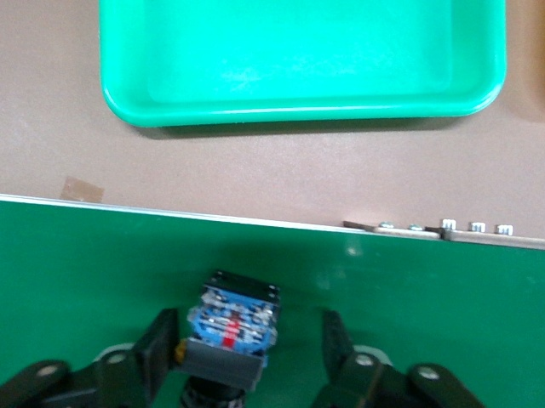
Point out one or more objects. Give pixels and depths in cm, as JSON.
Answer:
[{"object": "belt", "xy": [426, 290], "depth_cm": 15.8}, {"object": "green tray", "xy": [298, 105], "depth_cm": 20.6}]

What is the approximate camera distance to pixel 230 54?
22.9cm

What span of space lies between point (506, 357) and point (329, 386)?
0.394ft

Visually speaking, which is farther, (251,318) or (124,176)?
(124,176)

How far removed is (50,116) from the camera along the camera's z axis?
0.235 metres

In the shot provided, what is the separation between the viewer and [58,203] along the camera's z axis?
16.3cm

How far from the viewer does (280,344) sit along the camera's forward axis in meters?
0.160

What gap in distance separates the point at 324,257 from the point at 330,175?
0.084 metres

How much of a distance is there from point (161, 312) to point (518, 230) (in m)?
0.232

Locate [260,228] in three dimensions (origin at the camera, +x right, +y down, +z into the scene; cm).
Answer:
(-0.7, 1.1, 15.9)

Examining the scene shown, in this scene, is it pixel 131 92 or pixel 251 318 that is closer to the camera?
pixel 251 318

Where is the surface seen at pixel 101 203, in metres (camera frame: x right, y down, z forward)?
(-0.123, -0.001, 0.234)

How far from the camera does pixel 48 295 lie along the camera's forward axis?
163mm

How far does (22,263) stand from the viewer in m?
0.163

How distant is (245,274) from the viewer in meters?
0.160

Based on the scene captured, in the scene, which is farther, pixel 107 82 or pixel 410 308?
pixel 107 82

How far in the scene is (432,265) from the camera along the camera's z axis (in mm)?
158
